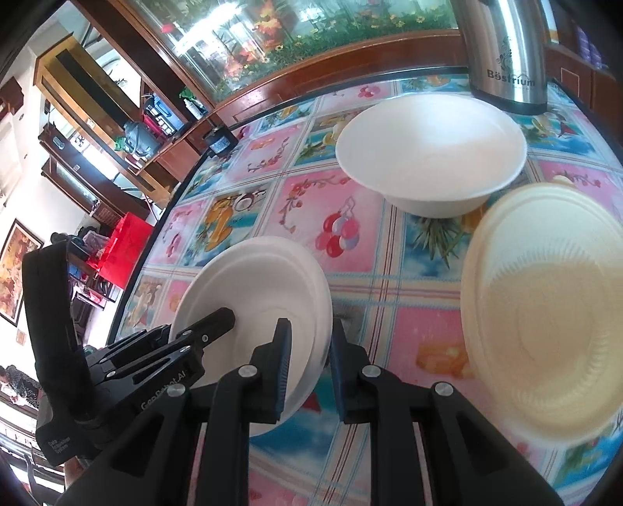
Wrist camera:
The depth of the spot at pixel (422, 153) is 201 mm.
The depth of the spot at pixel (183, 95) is 1001 mm.
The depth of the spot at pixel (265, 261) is 159 mm.
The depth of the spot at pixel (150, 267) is 362 mm.
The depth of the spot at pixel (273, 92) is 962 mm.
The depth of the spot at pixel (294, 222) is 234 mm.
